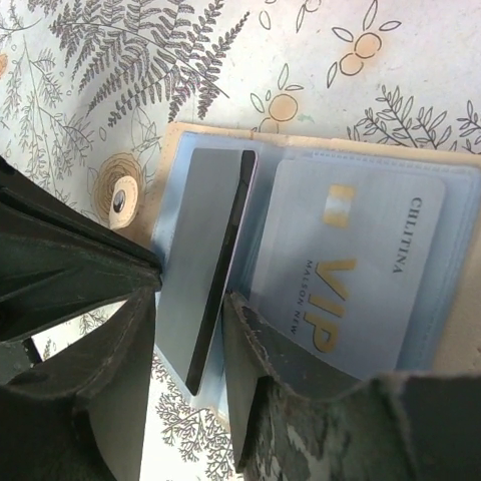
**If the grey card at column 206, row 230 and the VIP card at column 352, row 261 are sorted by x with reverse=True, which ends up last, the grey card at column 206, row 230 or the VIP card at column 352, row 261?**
the grey card

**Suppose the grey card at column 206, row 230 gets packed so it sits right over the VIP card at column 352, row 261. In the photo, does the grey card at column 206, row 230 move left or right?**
right

